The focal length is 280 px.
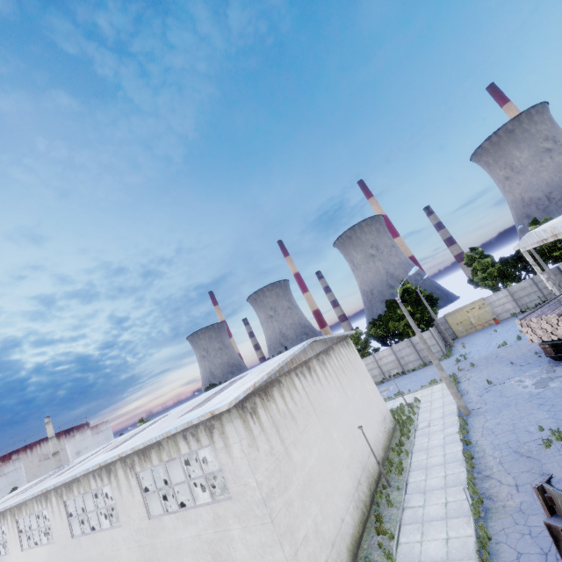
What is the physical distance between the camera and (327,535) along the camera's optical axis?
36.9ft

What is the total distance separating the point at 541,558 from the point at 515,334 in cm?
2868

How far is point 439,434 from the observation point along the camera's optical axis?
60.0 feet

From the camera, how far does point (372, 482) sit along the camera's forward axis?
51.8 feet

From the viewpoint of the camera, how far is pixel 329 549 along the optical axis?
1100 centimetres

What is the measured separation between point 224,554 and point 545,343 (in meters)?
23.3

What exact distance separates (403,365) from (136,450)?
34591mm

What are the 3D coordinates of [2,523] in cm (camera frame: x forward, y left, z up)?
(2136, 2119, -1846)

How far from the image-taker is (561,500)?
6.85 metres

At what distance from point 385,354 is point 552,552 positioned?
1236 inches

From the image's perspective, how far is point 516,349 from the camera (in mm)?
26125

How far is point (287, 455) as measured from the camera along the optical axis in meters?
11.8

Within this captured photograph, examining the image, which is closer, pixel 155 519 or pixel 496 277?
pixel 155 519

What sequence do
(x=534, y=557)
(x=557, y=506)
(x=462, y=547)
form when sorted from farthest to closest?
(x=462, y=547)
(x=534, y=557)
(x=557, y=506)

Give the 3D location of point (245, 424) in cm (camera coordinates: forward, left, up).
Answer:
(1092, 138, -558)

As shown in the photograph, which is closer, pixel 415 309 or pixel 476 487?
pixel 476 487

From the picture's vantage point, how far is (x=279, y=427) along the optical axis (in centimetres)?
1230

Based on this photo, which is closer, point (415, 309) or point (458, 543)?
point (458, 543)

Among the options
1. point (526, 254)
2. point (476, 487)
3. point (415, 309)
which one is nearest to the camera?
point (476, 487)

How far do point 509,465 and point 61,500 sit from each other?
2442 cm

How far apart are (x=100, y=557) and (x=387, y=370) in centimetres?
3440

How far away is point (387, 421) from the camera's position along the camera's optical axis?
21797mm

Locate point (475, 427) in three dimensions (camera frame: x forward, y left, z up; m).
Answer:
(17.08, -11.82, -8.89)
